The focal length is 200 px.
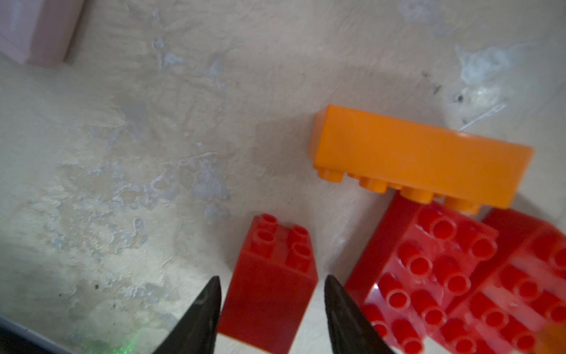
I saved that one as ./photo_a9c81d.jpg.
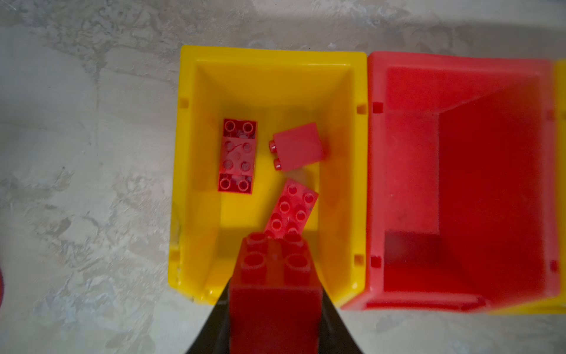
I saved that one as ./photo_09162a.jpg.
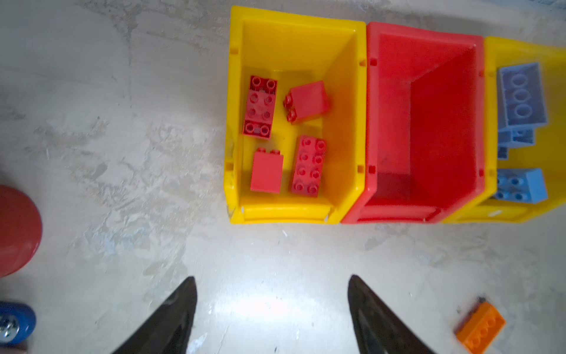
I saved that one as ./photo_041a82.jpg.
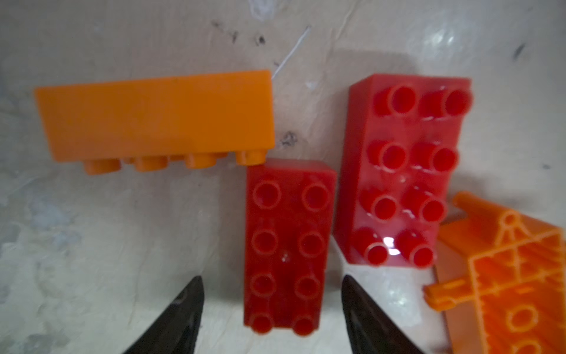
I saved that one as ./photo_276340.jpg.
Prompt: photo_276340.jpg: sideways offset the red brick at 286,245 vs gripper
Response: 0.5 cm right.

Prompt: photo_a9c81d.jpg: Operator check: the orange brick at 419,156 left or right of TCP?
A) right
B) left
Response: A)

